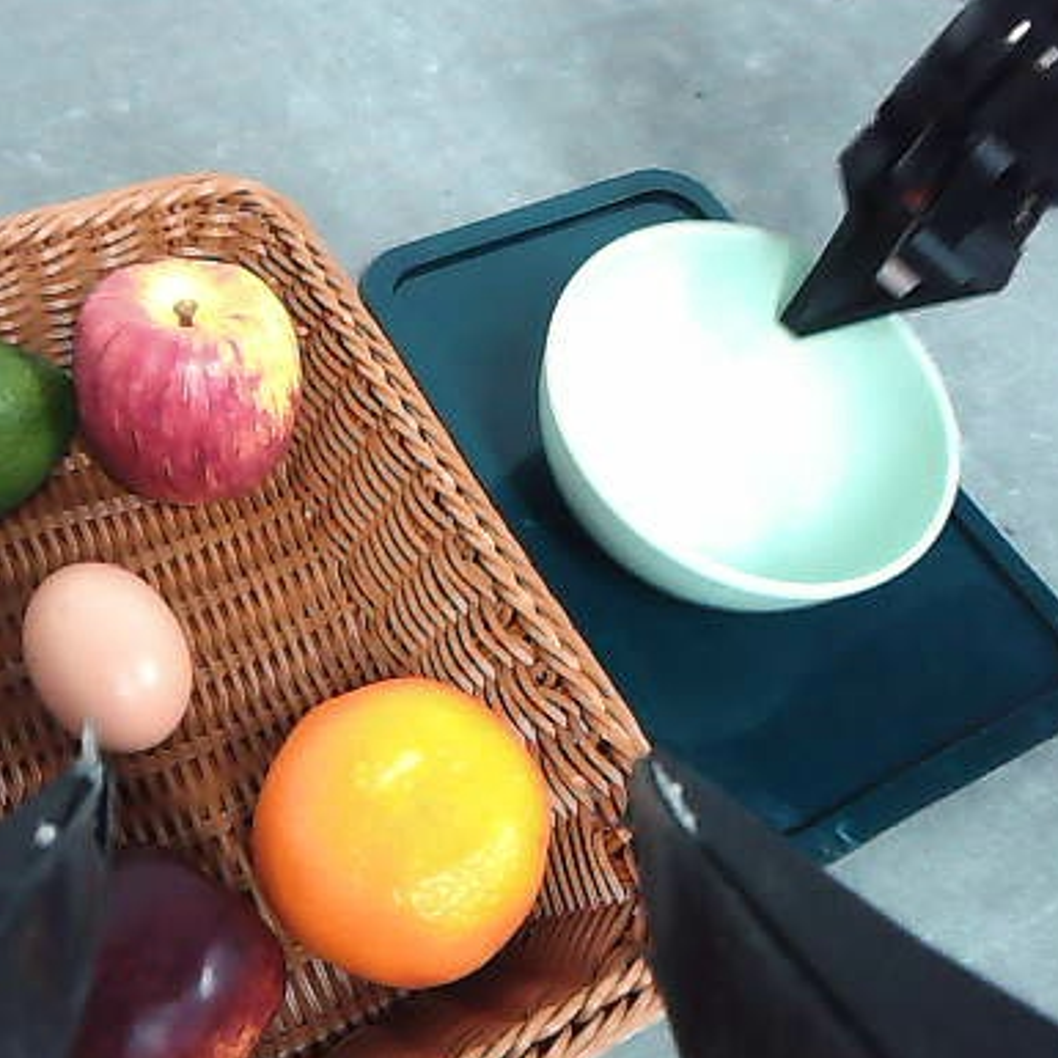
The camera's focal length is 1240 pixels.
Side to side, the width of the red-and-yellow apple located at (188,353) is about 7 cm.
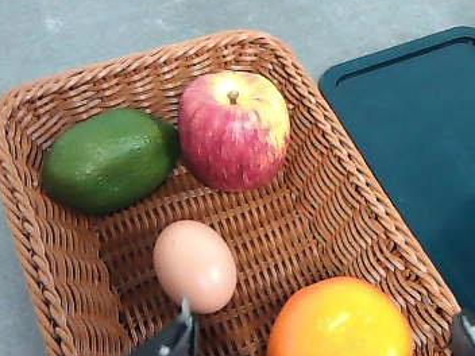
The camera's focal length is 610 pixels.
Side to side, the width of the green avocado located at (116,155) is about 6 cm.
